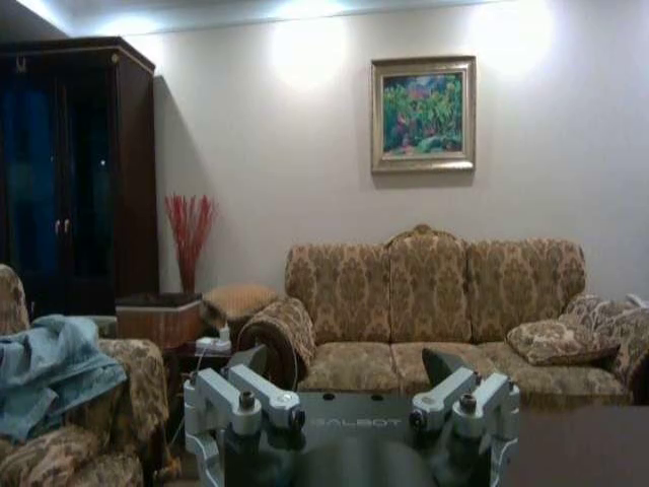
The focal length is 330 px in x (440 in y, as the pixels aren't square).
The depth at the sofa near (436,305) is 7.4 ft.
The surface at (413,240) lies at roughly 7.8 ft from the camera.
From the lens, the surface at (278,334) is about 5.9 ft away.
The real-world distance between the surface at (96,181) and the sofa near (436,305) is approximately 8.3 ft.
